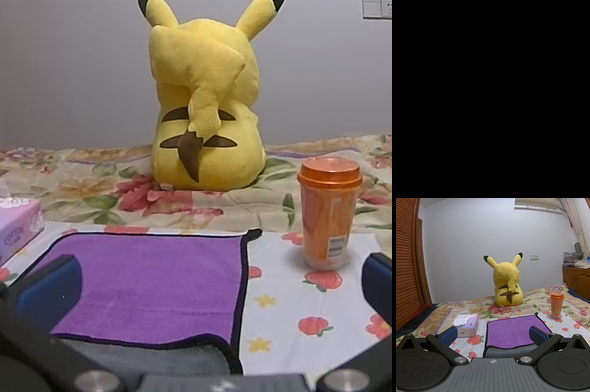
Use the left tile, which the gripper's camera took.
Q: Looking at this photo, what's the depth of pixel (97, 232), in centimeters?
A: About 66.7 cm.
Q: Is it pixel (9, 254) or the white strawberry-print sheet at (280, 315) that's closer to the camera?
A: The white strawberry-print sheet at (280, 315).
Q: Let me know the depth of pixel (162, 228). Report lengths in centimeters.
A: About 67.5 cm.
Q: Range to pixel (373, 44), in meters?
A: About 1.634 m.
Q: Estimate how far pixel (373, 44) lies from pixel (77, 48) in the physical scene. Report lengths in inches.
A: About 52.8 in.
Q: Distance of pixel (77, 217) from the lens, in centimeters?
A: About 79.2 cm.
